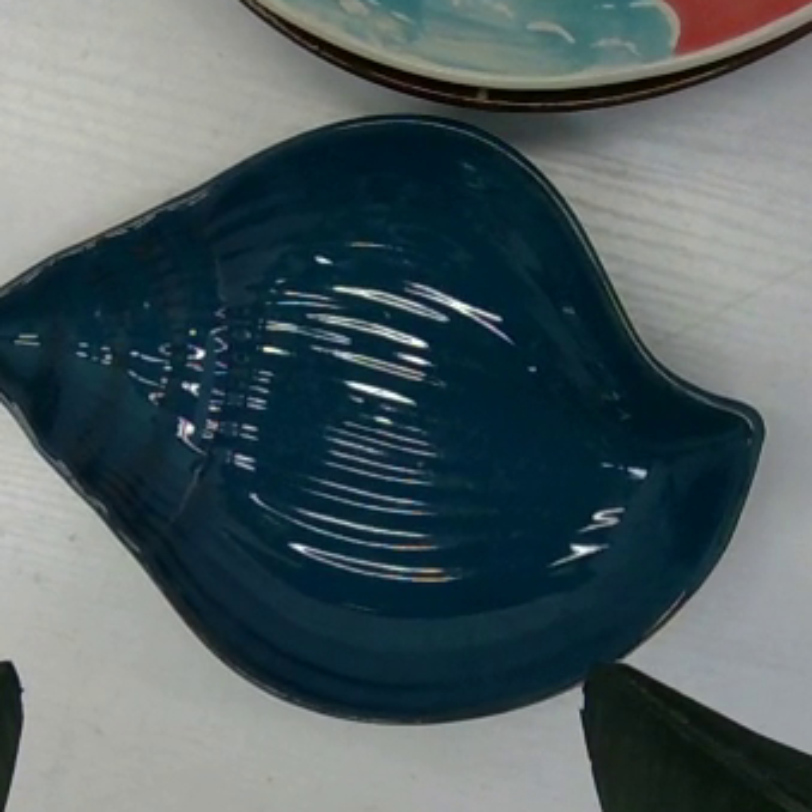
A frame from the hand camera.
aim check on the red plates located at (561, 20), tolerance 3.7 cm
Return a boolean. false
To get my fingers lined up with the dish located at (370, 415), which way and how far do I move sideways (centimeters)? right 2 cm
What's the range from the camera to the dish located at (370, 415) (centimeters)? 25 cm
